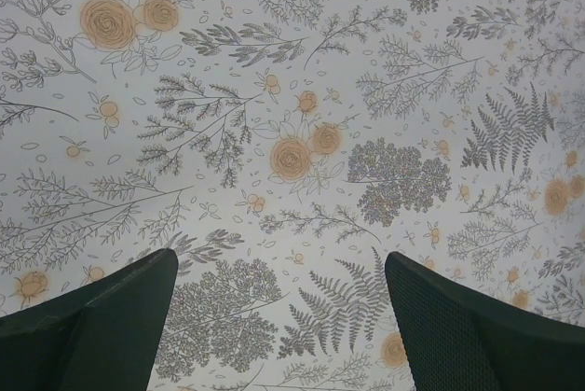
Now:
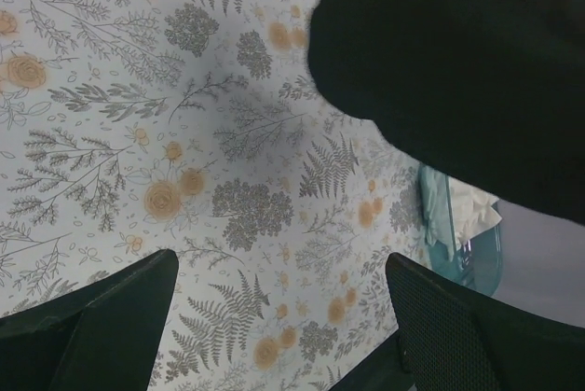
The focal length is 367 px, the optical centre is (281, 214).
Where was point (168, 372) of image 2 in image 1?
[281, 348]
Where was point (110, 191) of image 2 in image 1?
[235, 144]
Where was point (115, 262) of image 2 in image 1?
[235, 222]
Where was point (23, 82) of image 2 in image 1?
[157, 25]
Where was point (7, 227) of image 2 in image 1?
[136, 174]
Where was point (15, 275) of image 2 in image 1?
[140, 223]
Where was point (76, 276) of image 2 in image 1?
[196, 232]
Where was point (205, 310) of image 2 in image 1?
[328, 288]
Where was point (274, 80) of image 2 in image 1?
[442, 14]
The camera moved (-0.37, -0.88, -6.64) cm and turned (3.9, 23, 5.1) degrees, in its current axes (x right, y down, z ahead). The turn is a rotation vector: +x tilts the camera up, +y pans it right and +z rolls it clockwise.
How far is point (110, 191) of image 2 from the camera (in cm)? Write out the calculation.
In image 1: (235, 144)
Lens distortion: small
With the camera's turn undone = (235, 144) rotated by (-3.9, -23, -5.1) degrees = (63, 174)
Disparity in x = 63 − 110 = -47 px
Pixels from centre = 63 − 281 = -218 px
Depth = (focal length × move right − pixels from centre × move ahead) ÷ disparity = (367 × (-0.37) − (-218) × (-6.64)) ÷ (-47) = (-135.79 − 1447.52) ÷ (-47) = -1583.31 ÷ (-47) = 33.7 cm
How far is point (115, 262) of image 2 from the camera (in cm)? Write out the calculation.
In image 1: (235, 222)
Lens distortion: small
With the camera's turn undone = (235, 222) rotated by (-3.9, -23, -5.1) degrees = (70, 262)
Disparity in x = 70 − 115 = -45 px
Pixels from centre = 70 − 281 = -211 px
Depth = (focal length × move right − pixels from centre × move ahead) ÷ disparity = (367 × (-0.37) − (-211) × (-6.64)) ÷ (-45) = (-135.79 − 1401.04) ÷ (-45) = -1536.83 ÷ (-45) = 34.2 cm
